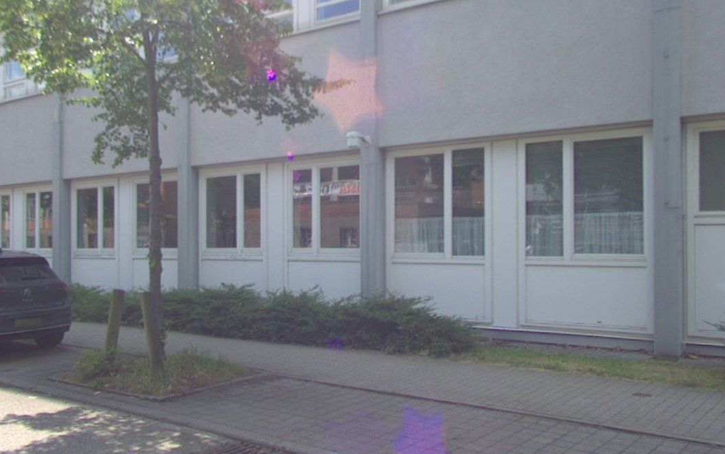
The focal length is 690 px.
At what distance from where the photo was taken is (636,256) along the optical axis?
989 cm

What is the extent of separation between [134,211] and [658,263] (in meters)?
11.0

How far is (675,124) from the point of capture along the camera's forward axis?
939 cm

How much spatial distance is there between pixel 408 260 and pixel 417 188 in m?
2.13

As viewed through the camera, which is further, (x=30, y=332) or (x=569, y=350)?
(x=569, y=350)

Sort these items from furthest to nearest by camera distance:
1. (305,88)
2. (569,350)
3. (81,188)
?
(81,188), (569,350), (305,88)

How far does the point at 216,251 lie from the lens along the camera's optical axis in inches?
557

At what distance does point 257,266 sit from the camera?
1349 cm

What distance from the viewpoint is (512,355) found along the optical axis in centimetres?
908

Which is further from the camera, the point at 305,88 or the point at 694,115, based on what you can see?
the point at 694,115

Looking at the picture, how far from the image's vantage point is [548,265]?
1050 cm

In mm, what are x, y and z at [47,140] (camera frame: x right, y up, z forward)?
(-8125, 2173, 17177)

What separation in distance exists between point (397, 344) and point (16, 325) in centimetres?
508

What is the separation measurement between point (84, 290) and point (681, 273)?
11.0m

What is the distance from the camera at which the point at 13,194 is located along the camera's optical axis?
18351mm

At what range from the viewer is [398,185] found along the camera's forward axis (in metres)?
12.2

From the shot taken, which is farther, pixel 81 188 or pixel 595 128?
pixel 81 188

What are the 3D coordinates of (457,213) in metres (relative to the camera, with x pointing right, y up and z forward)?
(1.49, 0.22, 11.26)

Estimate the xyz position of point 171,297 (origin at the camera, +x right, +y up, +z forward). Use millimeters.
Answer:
(-3413, -1223, 12001)

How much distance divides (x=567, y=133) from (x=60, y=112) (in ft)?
40.7

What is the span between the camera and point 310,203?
1272cm

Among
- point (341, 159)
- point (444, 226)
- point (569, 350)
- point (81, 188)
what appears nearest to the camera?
point (569, 350)

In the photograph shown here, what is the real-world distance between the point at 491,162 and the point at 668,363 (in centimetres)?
493
